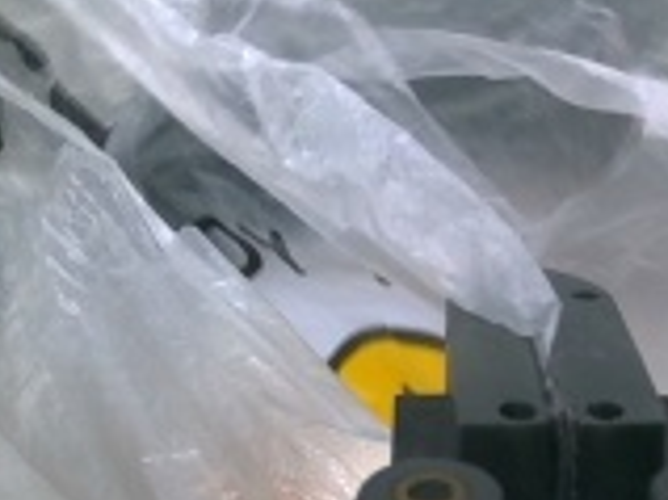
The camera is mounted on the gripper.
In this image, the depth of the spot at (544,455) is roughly 8.0 cm.
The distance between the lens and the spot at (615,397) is 8.1 cm.
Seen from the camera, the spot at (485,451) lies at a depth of 8.0 cm.
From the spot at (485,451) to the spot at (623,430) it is 1.2 cm.
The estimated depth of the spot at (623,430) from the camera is 7.6 cm.
